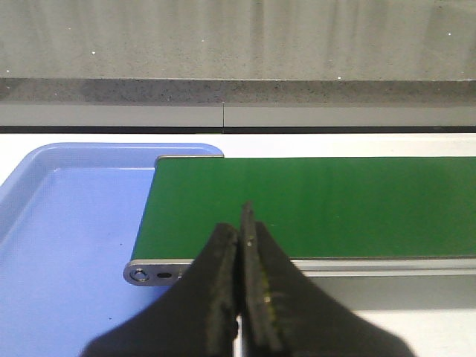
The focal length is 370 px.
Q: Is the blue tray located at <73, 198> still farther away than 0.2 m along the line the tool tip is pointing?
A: Yes
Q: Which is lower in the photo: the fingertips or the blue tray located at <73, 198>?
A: The fingertips
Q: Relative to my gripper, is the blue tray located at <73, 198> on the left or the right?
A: Left
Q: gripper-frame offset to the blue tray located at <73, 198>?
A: Left: 0.199 m, down: 0.128 m, forward: 0.316 m
